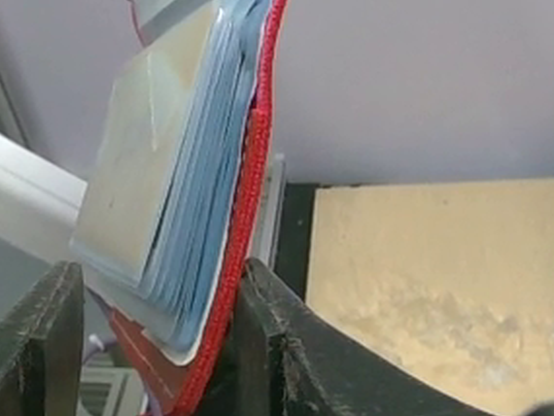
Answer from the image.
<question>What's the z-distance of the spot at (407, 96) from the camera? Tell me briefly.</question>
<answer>I'd estimate 778 millimetres.</answer>
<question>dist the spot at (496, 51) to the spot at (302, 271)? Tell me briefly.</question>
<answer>About 271 millimetres apart.</answer>
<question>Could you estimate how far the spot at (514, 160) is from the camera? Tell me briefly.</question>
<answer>Maybe 813 millimetres.</answer>
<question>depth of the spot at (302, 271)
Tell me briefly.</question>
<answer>That's 731 millimetres.</answer>
